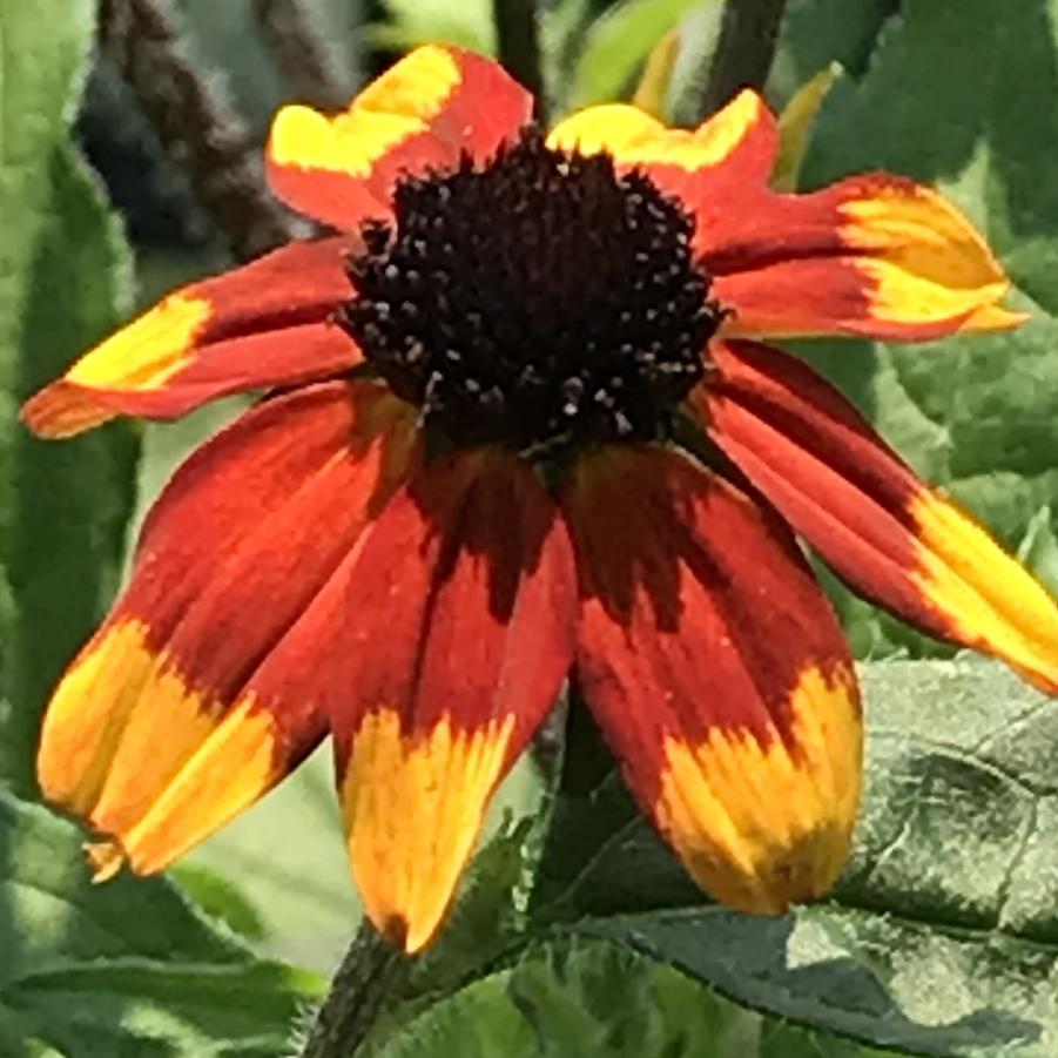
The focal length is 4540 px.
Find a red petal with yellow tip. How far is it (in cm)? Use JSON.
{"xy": [433, 673], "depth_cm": 16.1}
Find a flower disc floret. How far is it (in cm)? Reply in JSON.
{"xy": [534, 298], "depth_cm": 16.8}
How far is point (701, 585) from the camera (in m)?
0.165
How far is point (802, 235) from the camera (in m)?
0.178
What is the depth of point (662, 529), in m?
0.165
